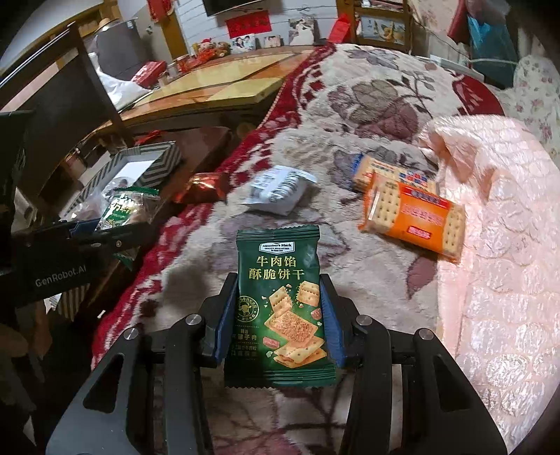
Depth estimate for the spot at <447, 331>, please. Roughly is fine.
About 125 millimeters
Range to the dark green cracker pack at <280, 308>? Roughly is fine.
About 101 millimeters
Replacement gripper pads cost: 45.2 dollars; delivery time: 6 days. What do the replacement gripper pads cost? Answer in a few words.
45.2 dollars
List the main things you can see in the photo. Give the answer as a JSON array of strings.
["black gripper", "snack packs", "patterned blanket", "quilted cover", "wooden table"]
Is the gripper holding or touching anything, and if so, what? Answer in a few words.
A pack with crackers pictured on it.
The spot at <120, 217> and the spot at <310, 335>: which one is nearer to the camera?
The spot at <310, 335>
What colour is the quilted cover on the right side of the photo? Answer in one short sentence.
The quilted cover is pale pink.
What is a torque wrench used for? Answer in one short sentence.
It is used to tighten a bolt or nut to a set torque.
